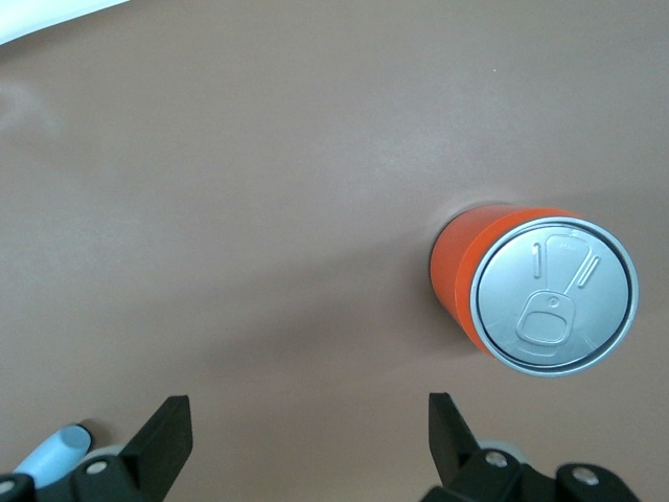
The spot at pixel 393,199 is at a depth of 0.605 metres.
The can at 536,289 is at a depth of 0.409 metres.
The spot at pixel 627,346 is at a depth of 0.613 metres.
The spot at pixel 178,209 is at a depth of 0.627 metres.
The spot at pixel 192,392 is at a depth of 0.670 metres.
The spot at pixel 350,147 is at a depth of 0.598 metres.
